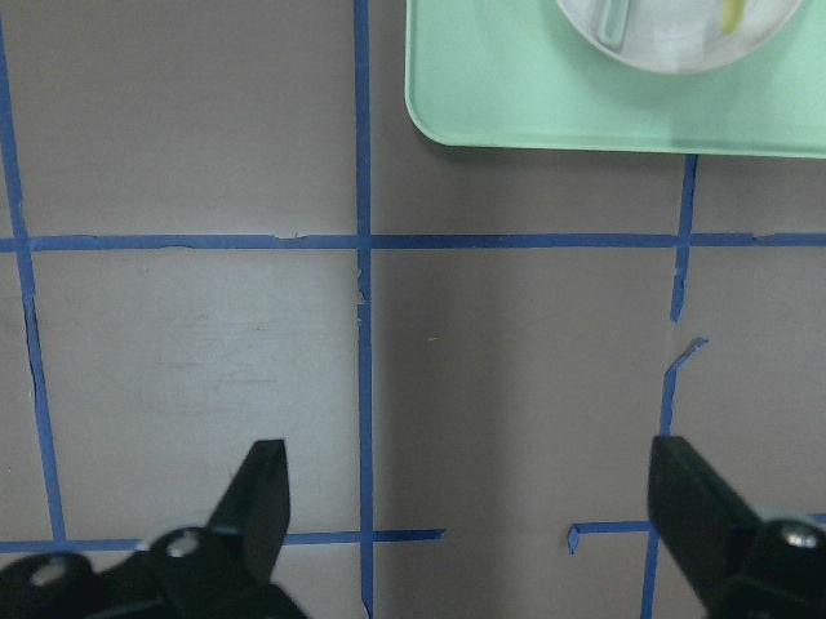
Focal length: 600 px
Input: Align with the plate near column 652, row 35: left or right?
Output: right
Input: What forward advance puts the fingertips level with the plate near column 652, row 35 (millimeters)? Digits only.
Output: 294
Input: Based on the hand-eye camera, up or down to aim at the plate near column 652, row 35?
Output: up
